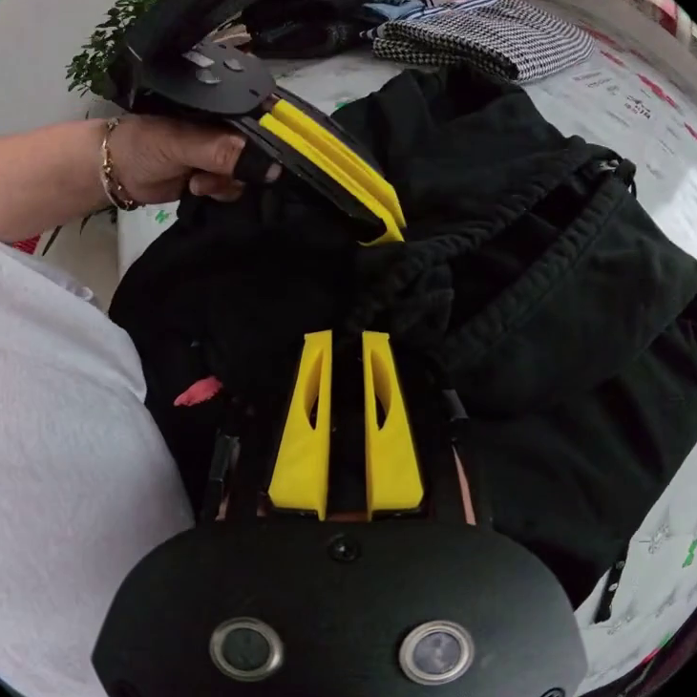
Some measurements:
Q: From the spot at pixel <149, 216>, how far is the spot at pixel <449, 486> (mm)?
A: My estimate is 550 millimetres.
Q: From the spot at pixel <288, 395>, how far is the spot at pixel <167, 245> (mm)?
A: My estimate is 330 millimetres.
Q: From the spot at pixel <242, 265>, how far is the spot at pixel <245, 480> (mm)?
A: My estimate is 241 millimetres.
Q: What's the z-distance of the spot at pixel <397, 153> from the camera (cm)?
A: The depth is 21.6 centimetres.
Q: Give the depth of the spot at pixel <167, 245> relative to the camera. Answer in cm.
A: Depth: 28.6 centimetres.
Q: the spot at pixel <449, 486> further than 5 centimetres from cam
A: Yes
